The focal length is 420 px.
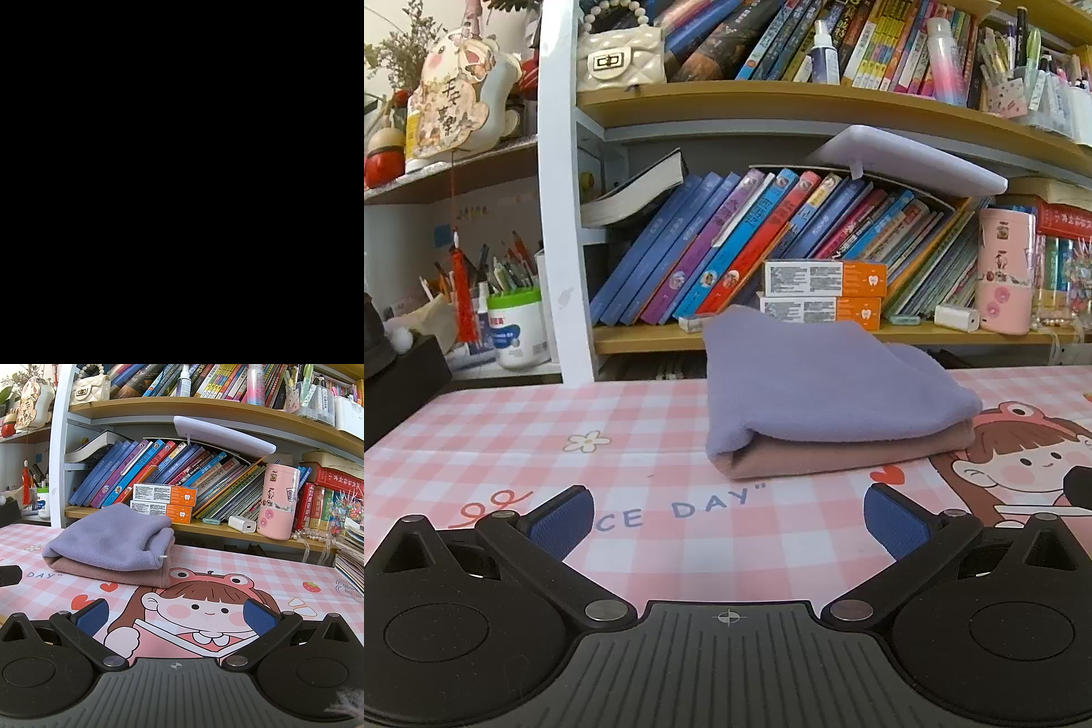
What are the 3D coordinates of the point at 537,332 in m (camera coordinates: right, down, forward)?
(-0.253, -0.044, 0.516)

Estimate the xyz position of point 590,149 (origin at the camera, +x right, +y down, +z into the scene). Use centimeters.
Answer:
(-19.7, -31.4, 52.8)

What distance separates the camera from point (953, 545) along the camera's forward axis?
0.070m

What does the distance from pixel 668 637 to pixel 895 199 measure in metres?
0.557

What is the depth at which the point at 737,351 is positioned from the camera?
34.6cm

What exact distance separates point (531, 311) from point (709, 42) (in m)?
0.424

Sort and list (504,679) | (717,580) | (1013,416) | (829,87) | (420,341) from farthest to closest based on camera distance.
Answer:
(420,341) → (829,87) → (1013,416) → (717,580) → (504,679)

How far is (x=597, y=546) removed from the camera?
0.210m

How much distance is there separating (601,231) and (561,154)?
0.139m

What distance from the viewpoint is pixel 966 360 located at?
0.652 metres

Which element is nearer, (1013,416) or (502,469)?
(502,469)

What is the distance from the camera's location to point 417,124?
0.366 meters

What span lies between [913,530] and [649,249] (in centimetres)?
47.8

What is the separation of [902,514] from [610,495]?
0.199 metres

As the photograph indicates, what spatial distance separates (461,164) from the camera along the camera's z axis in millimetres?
436

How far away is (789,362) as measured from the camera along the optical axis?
330 millimetres

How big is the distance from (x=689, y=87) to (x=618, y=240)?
22.6 centimetres

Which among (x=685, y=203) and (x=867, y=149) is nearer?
(x=867, y=149)

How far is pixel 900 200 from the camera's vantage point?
49.0 centimetres

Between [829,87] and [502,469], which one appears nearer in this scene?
[502,469]

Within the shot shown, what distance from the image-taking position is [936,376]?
0.295 metres

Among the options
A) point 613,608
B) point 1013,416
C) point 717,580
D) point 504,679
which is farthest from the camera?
point 1013,416

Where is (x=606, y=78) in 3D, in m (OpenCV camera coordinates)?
(-0.137, -0.324, 0.378)
